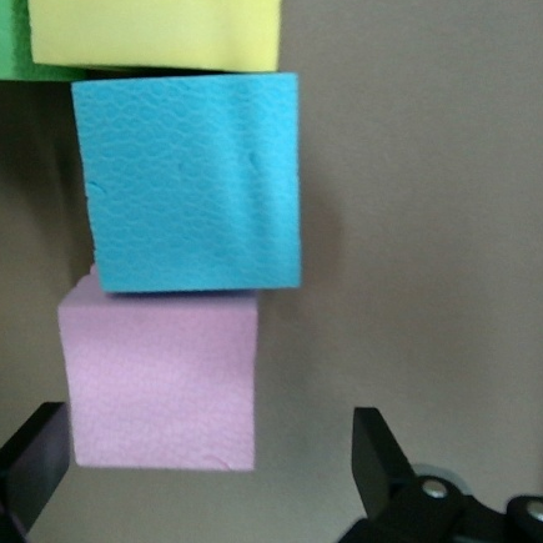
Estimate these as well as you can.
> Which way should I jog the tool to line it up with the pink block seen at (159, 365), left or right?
Left for the pink block seen at (159, 365).
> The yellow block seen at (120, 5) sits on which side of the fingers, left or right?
Left, judging by the image.
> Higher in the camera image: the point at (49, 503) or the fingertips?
The fingertips are higher in the camera image.
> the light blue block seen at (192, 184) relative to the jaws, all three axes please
About 0.3 cm left, 8.2 cm up and 2.4 cm back.
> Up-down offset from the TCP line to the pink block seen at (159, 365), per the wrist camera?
Just 2.8 cm up.
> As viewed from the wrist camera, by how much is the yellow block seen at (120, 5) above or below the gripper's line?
Nudge it 12.6 cm up.
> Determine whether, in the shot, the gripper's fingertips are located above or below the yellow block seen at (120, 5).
The gripper's fingertips appear below the yellow block seen at (120, 5) in the shot.
